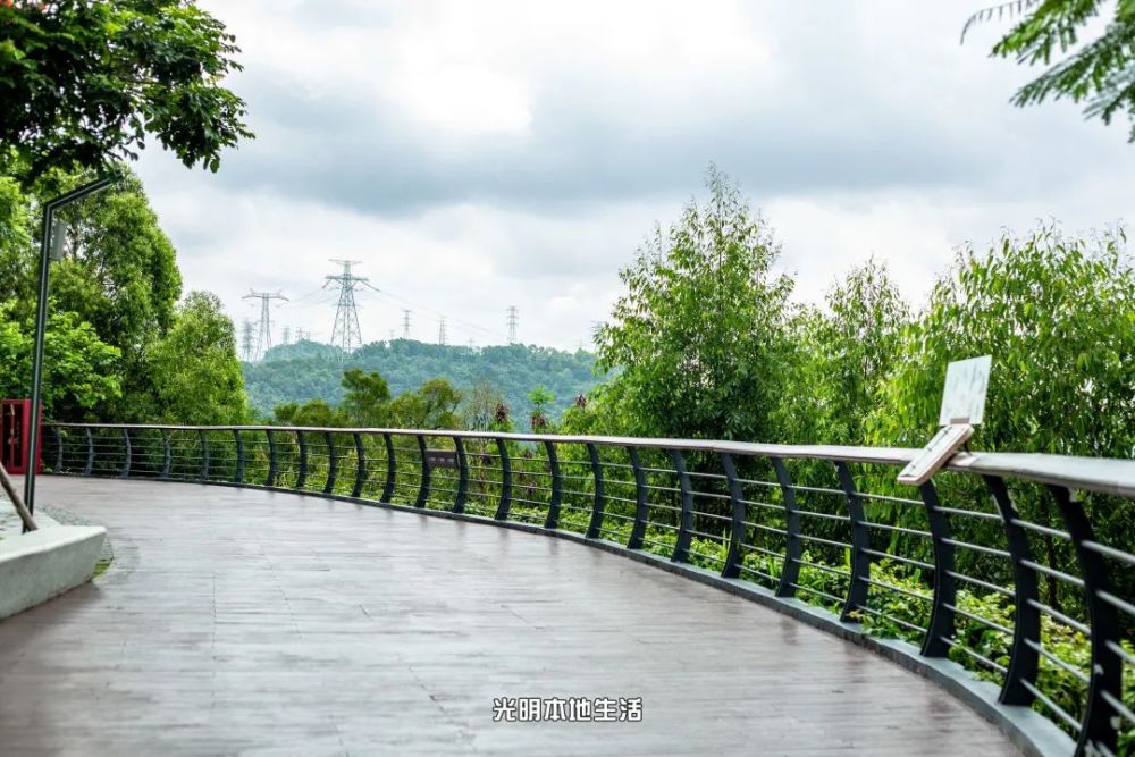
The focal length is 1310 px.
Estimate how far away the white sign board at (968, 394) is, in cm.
546.1
